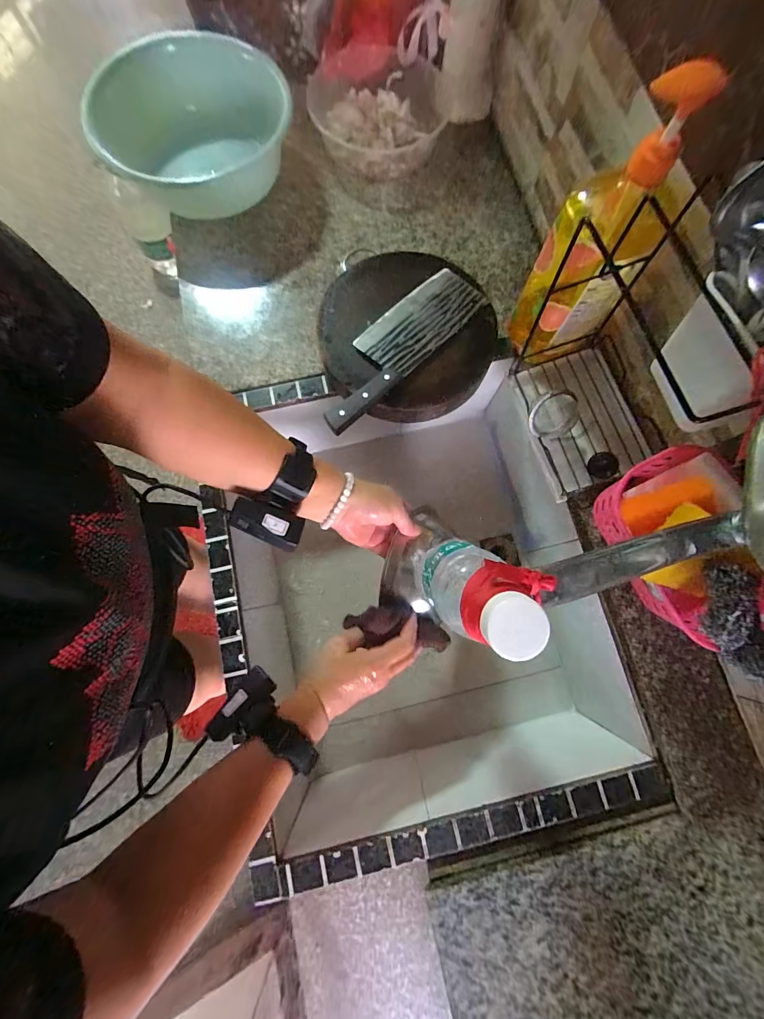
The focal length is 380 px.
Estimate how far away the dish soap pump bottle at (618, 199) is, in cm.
40.6
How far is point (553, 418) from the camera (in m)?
0.480
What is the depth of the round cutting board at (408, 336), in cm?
55.0
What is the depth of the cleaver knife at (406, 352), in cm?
52.1
